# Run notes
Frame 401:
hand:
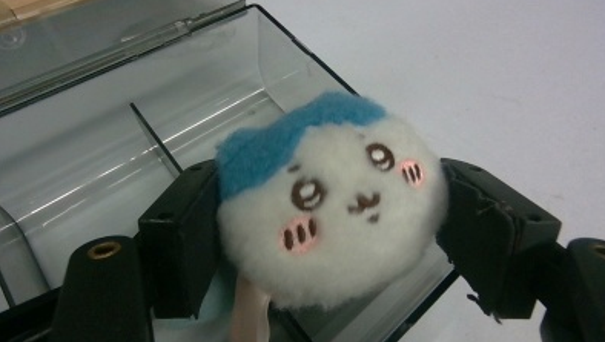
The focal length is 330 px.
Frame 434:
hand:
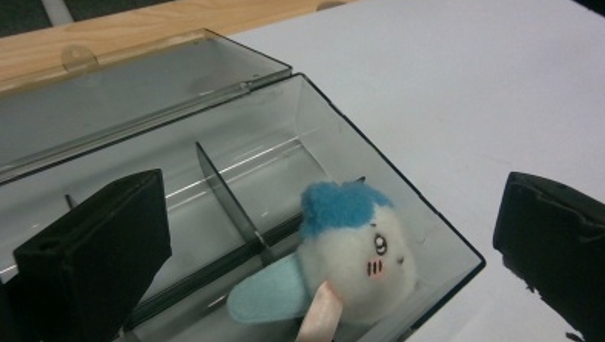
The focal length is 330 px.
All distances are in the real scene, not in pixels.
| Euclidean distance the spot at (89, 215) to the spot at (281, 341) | 0.104 metres |
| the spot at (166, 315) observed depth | 0.139 metres |
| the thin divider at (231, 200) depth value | 0.152 metres |
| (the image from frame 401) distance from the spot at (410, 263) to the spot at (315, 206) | 0.025 metres |
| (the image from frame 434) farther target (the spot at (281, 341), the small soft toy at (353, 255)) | the spot at (281, 341) |
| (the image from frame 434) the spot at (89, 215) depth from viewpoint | 0.064 metres |
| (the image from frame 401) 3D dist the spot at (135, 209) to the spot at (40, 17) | 0.142 metres |
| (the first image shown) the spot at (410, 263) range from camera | 0.072 metres |
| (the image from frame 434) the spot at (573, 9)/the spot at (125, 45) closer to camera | the spot at (125, 45) |
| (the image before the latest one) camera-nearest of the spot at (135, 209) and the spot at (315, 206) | the spot at (315, 206) |
